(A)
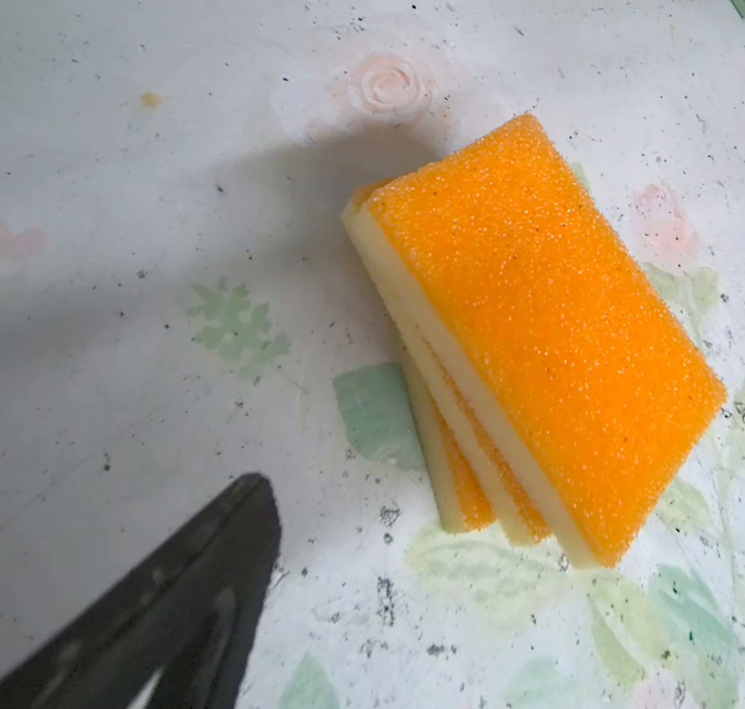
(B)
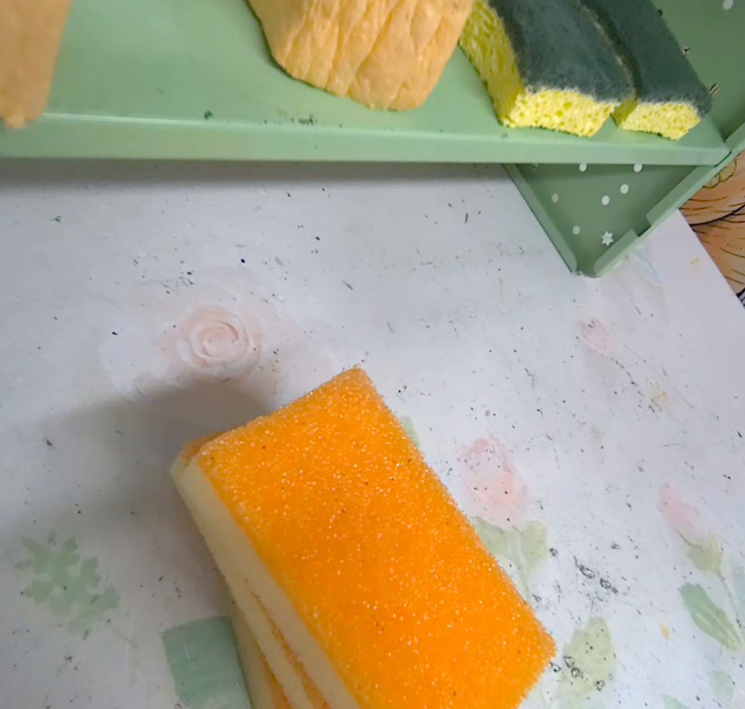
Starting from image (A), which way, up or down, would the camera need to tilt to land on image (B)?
up
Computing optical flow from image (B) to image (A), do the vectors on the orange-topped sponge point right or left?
right
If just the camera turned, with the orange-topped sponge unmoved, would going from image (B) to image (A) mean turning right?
no
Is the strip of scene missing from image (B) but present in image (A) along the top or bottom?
bottom
